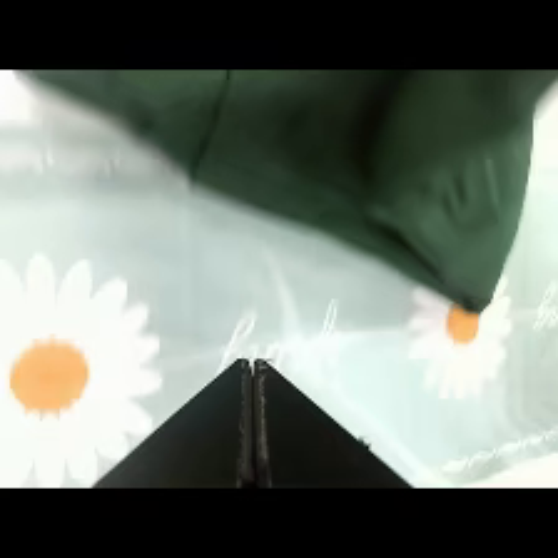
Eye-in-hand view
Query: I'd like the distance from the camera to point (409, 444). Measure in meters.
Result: 0.434
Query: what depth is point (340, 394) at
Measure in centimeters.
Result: 39.7
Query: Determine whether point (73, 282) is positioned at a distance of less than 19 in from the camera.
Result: yep
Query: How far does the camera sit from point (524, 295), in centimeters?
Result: 50.4
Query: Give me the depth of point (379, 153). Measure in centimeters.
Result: 38.0
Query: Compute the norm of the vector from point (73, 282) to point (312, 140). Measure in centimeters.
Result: 16.9
